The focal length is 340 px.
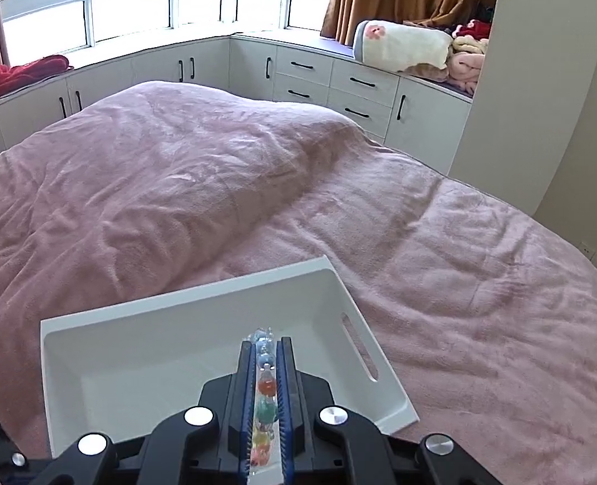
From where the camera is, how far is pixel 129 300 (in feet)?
1.216

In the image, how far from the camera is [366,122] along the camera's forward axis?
1.649 m

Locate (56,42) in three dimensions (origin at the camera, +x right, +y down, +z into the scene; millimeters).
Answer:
(-1396, -1240, 1392)

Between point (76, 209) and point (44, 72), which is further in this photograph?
point (44, 72)

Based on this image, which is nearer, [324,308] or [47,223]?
[324,308]

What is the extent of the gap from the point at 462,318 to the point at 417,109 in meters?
1.280

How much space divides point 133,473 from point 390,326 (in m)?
0.394

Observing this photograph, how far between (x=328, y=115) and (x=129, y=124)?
1.660 ft

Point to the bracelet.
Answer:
[264,392]

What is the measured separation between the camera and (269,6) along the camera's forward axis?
216.6cm

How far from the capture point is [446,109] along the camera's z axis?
136.0 cm

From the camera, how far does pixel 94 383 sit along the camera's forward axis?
0.296m

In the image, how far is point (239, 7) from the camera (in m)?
2.299

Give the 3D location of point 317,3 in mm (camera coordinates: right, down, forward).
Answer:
(173, -1688, 1981)

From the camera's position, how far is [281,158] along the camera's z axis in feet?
1.976

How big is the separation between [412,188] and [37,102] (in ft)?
4.783

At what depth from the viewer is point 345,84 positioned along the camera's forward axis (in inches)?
62.79

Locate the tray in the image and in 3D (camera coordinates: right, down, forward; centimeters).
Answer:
(135, 369), at (-17.4, 13.7, 31.9)

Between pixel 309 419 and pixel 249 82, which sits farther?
pixel 249 82
